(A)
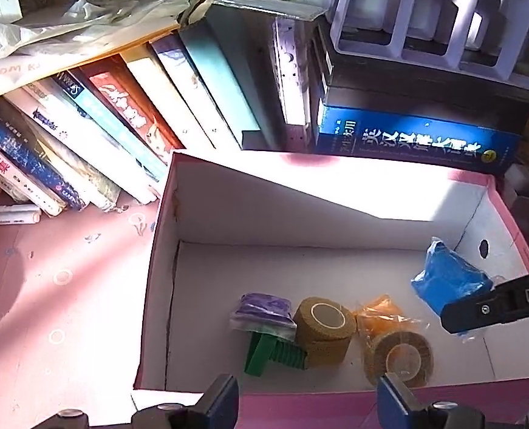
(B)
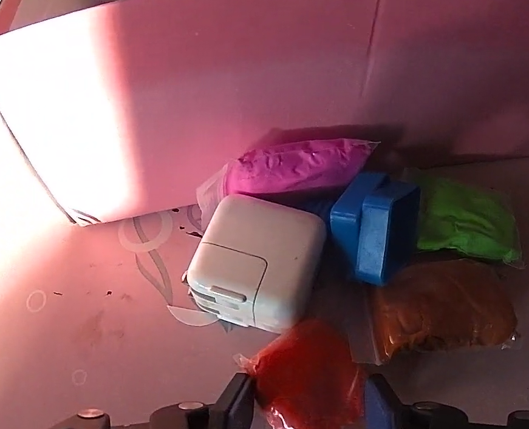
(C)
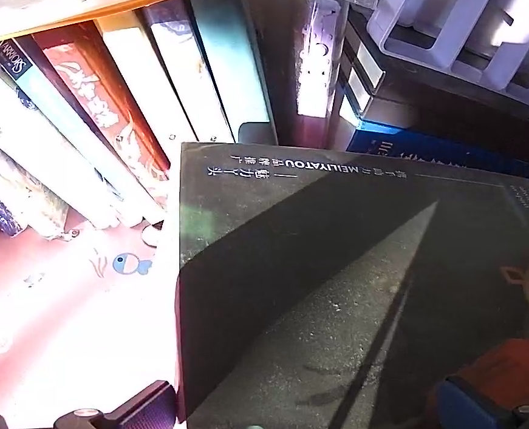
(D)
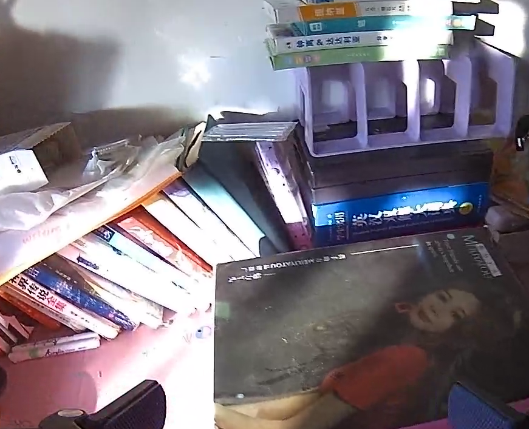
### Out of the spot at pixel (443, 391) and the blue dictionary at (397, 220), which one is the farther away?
blue dictionary at (397, 220)

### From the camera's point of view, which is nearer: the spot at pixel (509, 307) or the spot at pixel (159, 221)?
spot at pixel (509, 307)

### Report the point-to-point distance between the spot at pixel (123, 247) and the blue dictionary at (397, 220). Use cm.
31.0

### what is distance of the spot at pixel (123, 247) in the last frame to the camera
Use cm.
49.0

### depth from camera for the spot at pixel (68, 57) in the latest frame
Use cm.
51.3

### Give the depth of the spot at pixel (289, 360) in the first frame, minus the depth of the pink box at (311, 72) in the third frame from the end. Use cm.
17.3

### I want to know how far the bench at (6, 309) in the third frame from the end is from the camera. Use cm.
18.6

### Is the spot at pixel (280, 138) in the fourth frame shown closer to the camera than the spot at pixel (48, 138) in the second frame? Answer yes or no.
no

